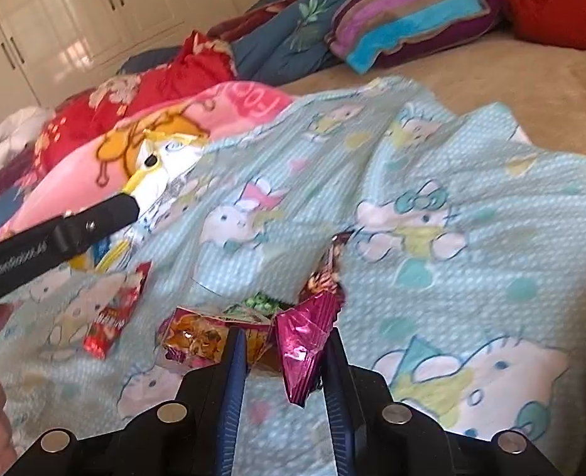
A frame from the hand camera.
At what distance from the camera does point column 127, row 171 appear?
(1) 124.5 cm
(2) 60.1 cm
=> (2)
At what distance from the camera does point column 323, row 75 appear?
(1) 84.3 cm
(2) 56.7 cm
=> (1)
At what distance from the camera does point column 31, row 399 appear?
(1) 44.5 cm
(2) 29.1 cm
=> (2)
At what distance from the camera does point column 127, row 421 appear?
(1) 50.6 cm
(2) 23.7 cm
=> (2)
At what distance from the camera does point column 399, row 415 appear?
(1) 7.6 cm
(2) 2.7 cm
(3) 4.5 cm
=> (1)
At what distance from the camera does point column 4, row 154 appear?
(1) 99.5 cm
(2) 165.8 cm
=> (1)
